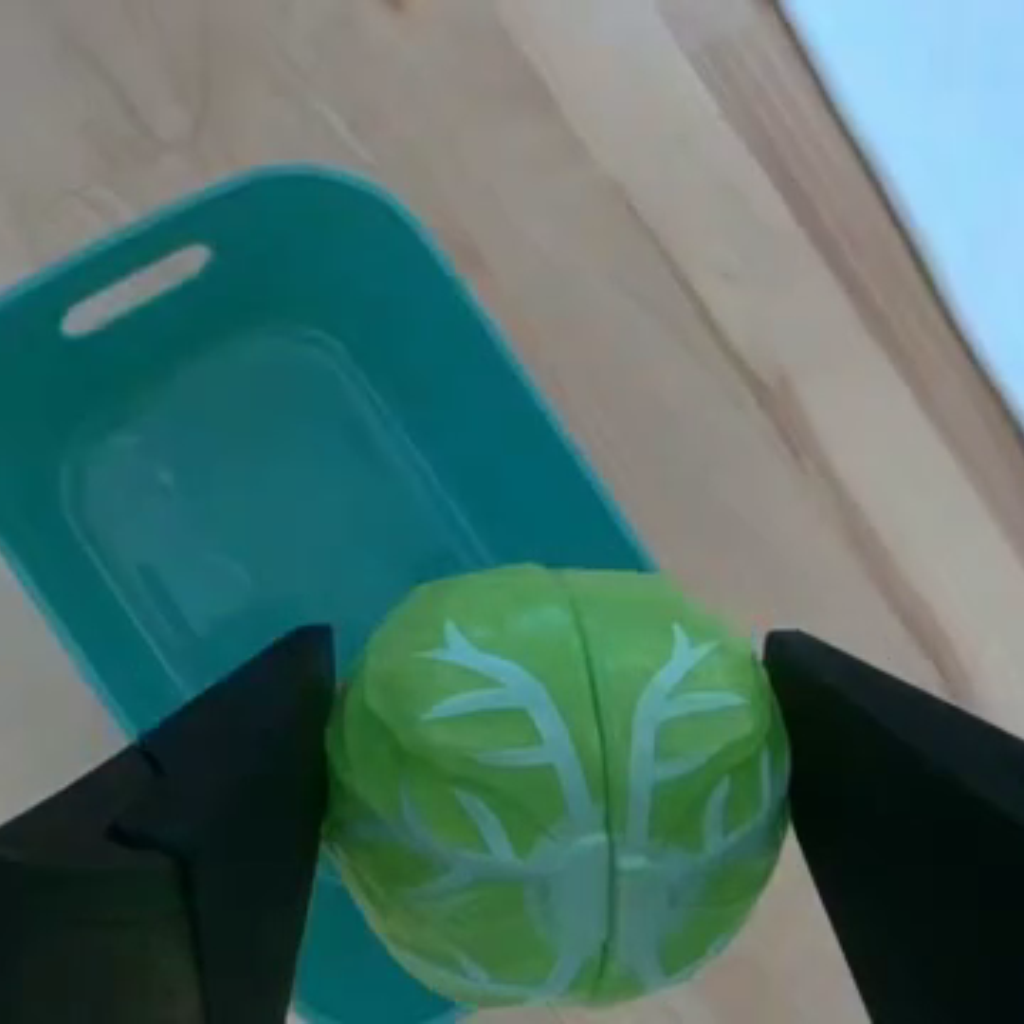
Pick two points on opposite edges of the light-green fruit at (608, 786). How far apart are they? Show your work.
Actual size ≈ 4.6 cm
Endpoints: (331, 786), (786, 786)
Size in pixels = 786 - 331 = 455 px
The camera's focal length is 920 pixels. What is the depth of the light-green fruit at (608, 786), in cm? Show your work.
Distance = focal length * actual size / size in pixels = 920 * 4.6 / 455 = 9.3 cm
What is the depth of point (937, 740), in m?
0.076
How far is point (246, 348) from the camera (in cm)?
22.5
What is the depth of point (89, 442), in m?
0.212
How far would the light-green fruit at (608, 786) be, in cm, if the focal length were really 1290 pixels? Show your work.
Distance = focal length * actual size / size in pixels = 1290 * 4.6 / 455 = 13.0 cm
